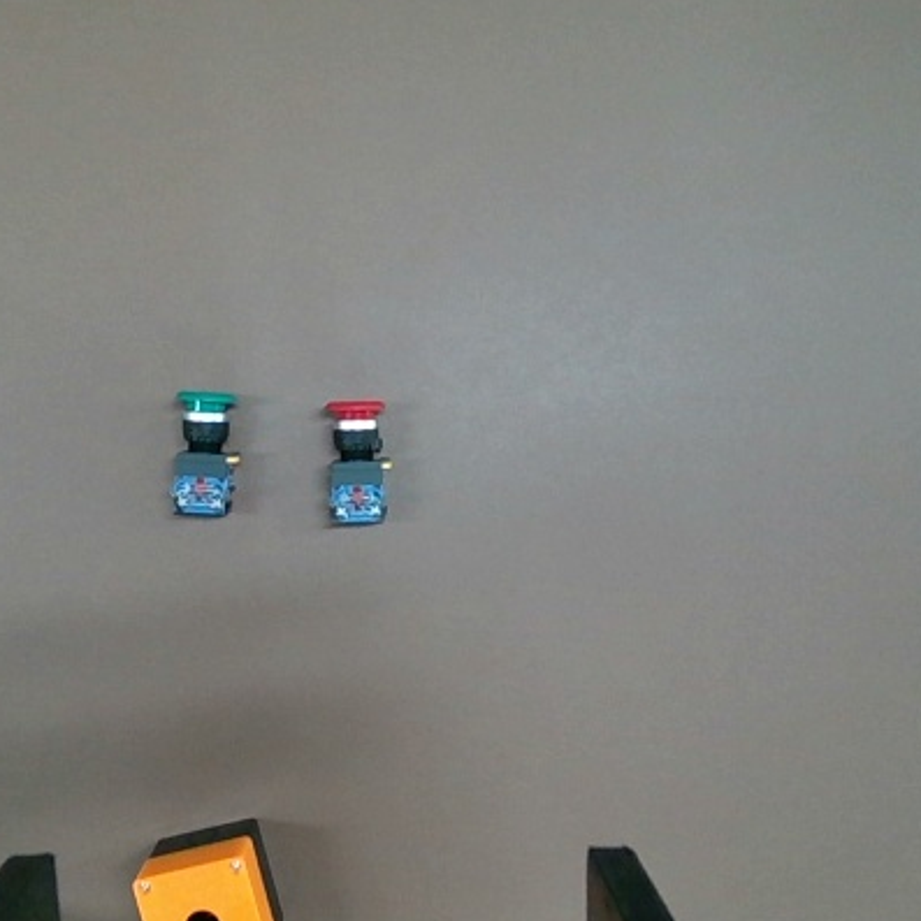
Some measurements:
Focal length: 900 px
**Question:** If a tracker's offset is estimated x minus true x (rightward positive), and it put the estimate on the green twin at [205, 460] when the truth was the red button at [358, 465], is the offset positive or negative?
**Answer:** negative

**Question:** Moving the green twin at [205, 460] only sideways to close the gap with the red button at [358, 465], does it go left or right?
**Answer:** right

